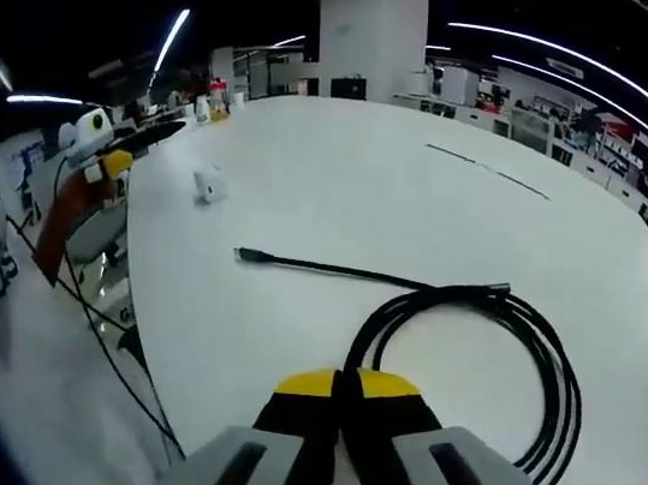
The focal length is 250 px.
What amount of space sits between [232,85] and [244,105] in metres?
5.717

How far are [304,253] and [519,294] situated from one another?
0.625 ft

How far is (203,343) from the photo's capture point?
0.474ft

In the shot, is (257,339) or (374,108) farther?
(374,108)

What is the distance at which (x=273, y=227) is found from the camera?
0.817 ft

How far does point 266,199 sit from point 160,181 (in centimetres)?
26.5

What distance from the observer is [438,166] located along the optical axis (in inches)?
15.65

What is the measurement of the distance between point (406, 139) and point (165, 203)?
1.692ft

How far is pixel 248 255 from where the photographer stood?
206 mm

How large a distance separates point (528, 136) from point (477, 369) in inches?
84.63

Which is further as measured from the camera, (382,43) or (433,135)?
(382,43)

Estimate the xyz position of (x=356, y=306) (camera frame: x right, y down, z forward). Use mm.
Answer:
(22, 44, 168)

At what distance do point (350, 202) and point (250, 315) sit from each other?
0.174 m

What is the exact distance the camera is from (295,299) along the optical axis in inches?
6.88

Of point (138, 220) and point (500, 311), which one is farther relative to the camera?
point (138, 220)

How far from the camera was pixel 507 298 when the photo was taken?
0.154 meters

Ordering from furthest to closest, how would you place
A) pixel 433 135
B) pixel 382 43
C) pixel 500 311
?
1. pixel 382 43
2. pixel 433 135
3. pixel 500 311

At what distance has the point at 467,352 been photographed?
0.430 ft

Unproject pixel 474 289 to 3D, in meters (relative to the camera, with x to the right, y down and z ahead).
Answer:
(0.109, 0.033, 0.158)

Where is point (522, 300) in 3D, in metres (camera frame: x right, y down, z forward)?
(0.152, 0.043, 0.147)

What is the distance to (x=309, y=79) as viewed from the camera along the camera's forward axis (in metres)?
3.335

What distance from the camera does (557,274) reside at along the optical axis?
17.8 centimetres

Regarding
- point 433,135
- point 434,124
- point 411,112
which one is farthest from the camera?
point 411,112
